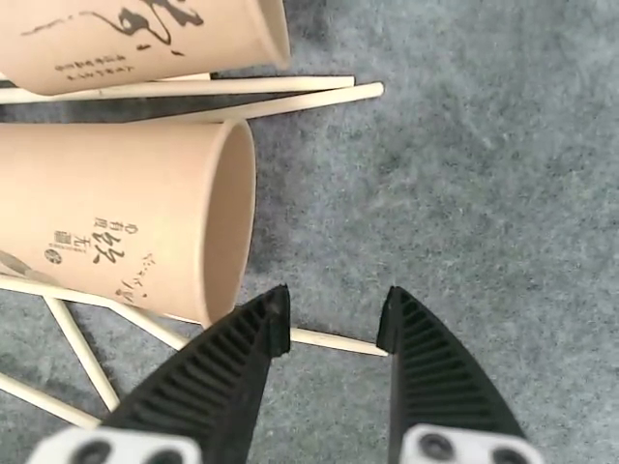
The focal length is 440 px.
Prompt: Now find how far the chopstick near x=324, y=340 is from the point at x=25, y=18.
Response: Around 159 millimetres.

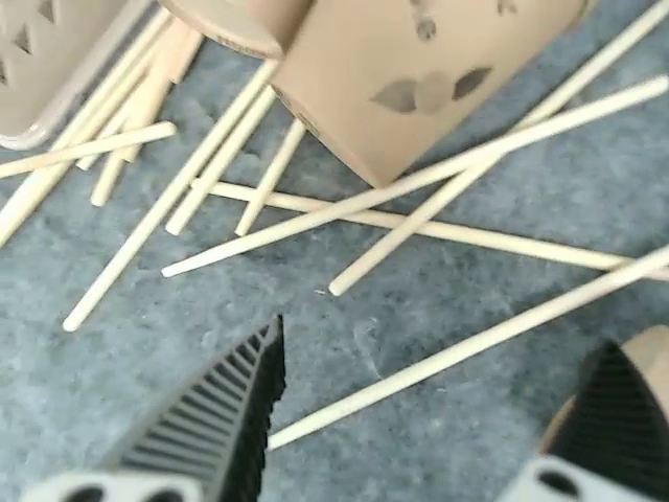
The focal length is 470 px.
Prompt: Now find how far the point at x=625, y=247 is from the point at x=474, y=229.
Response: Around 47 millimetres.

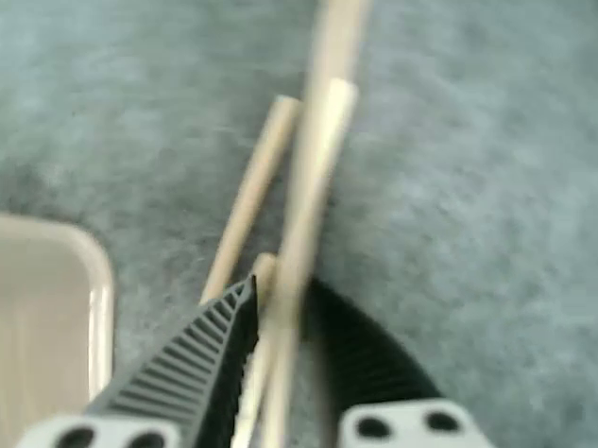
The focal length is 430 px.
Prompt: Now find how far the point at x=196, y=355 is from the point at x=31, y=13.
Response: Around 132 millimetres.

